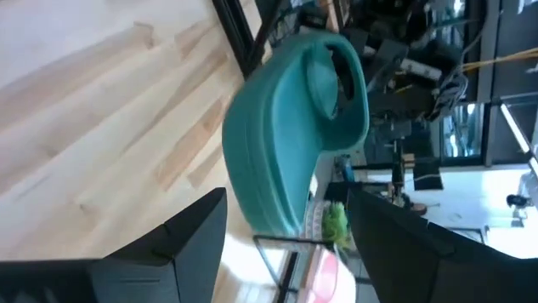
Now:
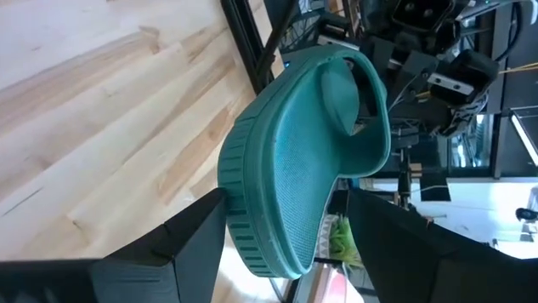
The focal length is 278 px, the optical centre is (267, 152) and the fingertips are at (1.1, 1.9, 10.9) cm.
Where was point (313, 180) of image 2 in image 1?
[300, 159]
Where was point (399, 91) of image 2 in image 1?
[373, 76]
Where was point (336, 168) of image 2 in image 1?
[320, 145]
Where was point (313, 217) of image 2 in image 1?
[300, 192]
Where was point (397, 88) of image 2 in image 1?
[371, 74]
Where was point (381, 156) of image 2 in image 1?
[360, 133]
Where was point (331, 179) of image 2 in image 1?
[316, 155]
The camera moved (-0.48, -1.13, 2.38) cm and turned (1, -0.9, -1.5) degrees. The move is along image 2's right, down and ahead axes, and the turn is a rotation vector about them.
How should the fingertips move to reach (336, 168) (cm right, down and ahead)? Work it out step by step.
Match in image 1: (320, 145)
Lens distortion: small
Without the rotation = (320, 145) rotated by (-1, 0.9, 1.5) degrees = (325, 151)
Shift in y = 151 − 168 = -17 px
Pixels from centre = 151 − 152 = -1 px
Depth = (focal length × move down − pixels from centre × move ahead) ÷ shift = (278 × (-1.13) − (-1) × 2.38) ÷ (-17) = (-314.14 − (-2.38)) ÷ (-17) = -311.76 ÷ (-17) = 18.3 cm
Right of the camera = (x − centre x) × depth ÷ focal length = (336 − 267) × 18.3 ÷ 278 = 4.5 cm
Down from the camera = (y − centre y) × depth ÷ focal length = (168 − 152) × 18.3 ÷ 278 = 1.1 cm
From the fingertips = (right, down, depth) − fingertips = (4.5, 1.1, 18.3) − (1.1, 1.9, 10.9) = (3.4, -0.8, 7.4) cm
If I closed now, would that point be between the fingertips? no
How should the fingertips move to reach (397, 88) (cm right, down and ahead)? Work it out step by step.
Match in image 1: (371, 74)
Lens distortion: small, but the point shifts too little to triangulate reliably
Estimated depth ≈ 27.6 cm
Right of the camera = (x − centre x) × depth ÷ focal length = (397 − 267) × 27.6 ÷ 278 = 12.9 cm
Down from the camera = (y − centre y) × depth ÷ focal length = (88 − 152) × 27.6 ÷ 278 = -6.4 cm
From the fingertips = (right, down, depth) − fingertips = (12.9, -6.4, 27.6) − (1.1, 1.9, 10.9) = (11.8, -8.3, 16.7) cm
If I closed now, would that point be between the fingertips? no
